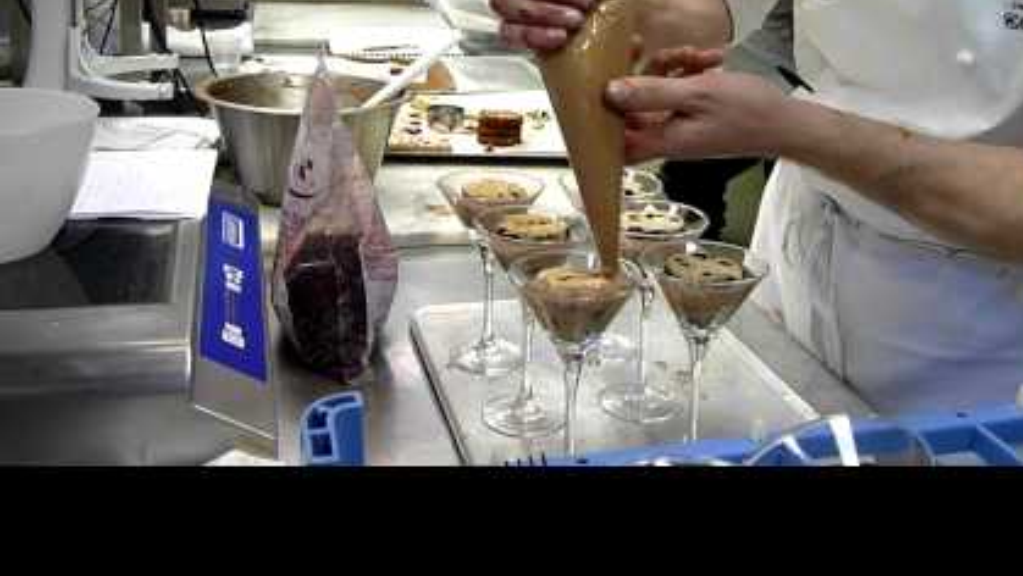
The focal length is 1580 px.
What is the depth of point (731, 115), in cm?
142.0
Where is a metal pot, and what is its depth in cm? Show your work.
Pixel: (279, 123)
Endpoints: (220, 125), (394, 118)
Apparent size = √((394 - 220)² + (125 - 118)²) = 174 px
True size ≈ 19.8 cm
Distance = focal length · true size / apparent size = 1580 · 19.8 / 174 = 179.8 cm
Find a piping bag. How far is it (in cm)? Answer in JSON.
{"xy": [614, 18], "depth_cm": 131.6}
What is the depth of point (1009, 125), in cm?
156.6
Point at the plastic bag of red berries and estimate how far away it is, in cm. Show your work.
Pixel: (330, 247)
Endpoints: (321, 62), (343, 381)
Apparent size = √((343 - 321)² + (381 - 62)²) = 320 px
True size ≈ 29.0 cm
Distance = focal length · true size / apparent size = 1580 · 29.0 / 320 = 143.2 cm
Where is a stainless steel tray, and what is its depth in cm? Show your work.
Pixel: (596, 433)
Endpoints: (426, 369), (811, 408)
Apparent size = √((811 - 426)² + (408 - 369)²) = 387 px
True size ≈ 36.0 cm
Distance = focal length · true size / apparent size = 1580 · 36.0 / 387 = 147.0 cm
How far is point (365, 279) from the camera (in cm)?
142.8
